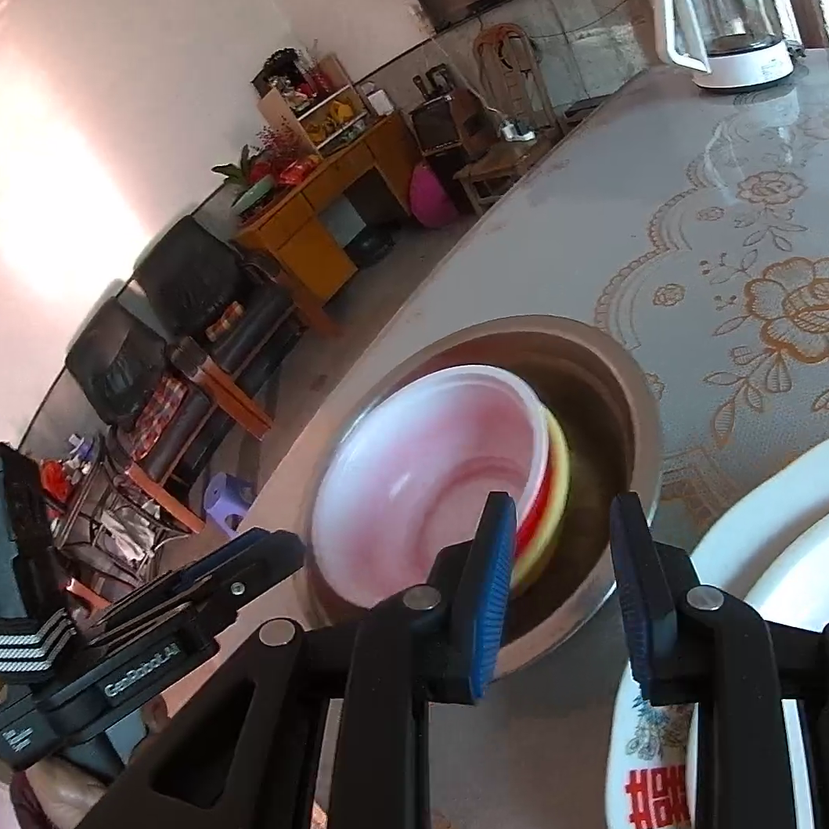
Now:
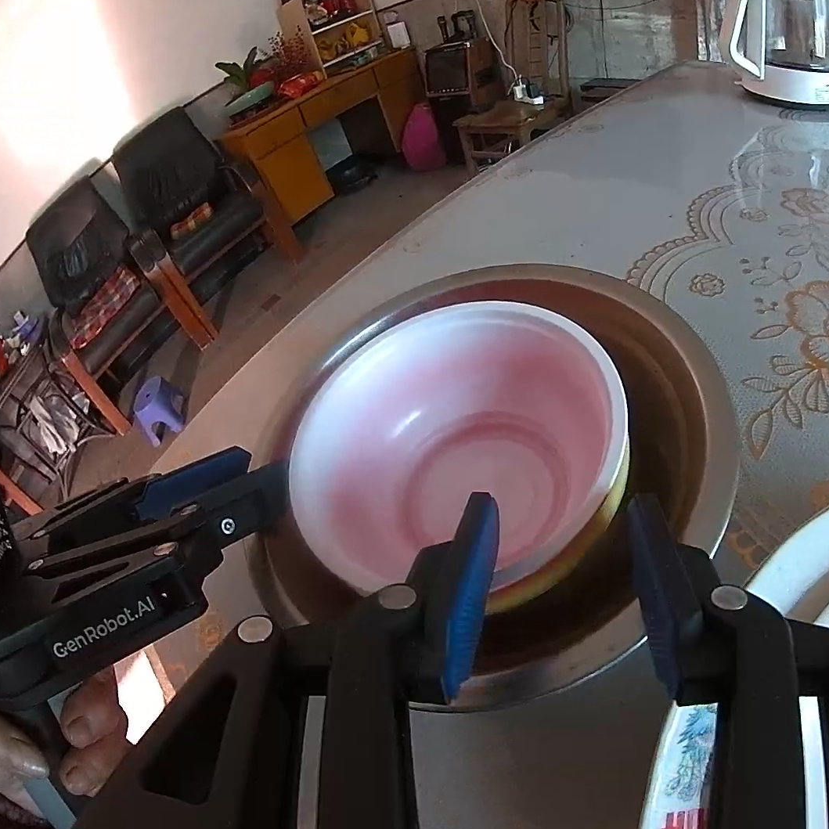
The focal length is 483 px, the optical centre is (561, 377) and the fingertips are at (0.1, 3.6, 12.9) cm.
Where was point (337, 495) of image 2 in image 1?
[353, 548]
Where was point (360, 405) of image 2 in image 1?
[362, 475]
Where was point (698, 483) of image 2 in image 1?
[633, 483]
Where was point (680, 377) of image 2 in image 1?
[619, 396]
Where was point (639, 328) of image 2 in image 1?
[586, 358]
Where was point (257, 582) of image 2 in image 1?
[305, 610]
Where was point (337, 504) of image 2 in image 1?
[355, 555]
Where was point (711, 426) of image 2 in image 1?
[640, 436]
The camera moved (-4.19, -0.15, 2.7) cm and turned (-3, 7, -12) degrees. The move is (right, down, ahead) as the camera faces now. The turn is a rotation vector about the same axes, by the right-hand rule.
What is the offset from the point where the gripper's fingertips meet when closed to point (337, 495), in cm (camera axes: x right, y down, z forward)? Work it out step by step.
In image 1: (353, 548)
Lens distortion: too large to triangulate
Depth ≈ 15.6 cm
Right of the camera ≈ -8.1 cm
Down from the camera ≈ 4.2 cm
From the fingertips = (right, down, depth) − fingertips = (-8.1, 4.2, 15.6) − (0.1, 3.6, 12.9) = (-8.2, 0.6, 2.7) cm
Between the fingers? no
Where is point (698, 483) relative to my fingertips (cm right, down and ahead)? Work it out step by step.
In image 1: (633, 483)
Lens distortion: small
With the camera's turn undone = (633, 483) rotated by (3, -7, 12) degrees = (553, 462)
Parallax in x = 553 − 698 = -145 px
Pixels from centre = 553 − 561 = -8 px
Depth = (focal length × move right − pixels from centre × move ahead) ÷ parallax = (483 × (-4.19) − (-8) × 2.7) ÷ (-145) = (-2023.77 − (-21.6)) ÷ (-145) = -2002.17 ÷ (-145) = 13.8 cm
Right of the camera ≈ 4.1 cm
Down from the camera ≈ 3.2 cm
From the fingertips = (right, down, depth) − fingertips = (4.1, 3.2, 13.8) − (0.1, 3.6, 12.9) = (4.0, -0.4, 0.9) cm
Between the fingers? maybe
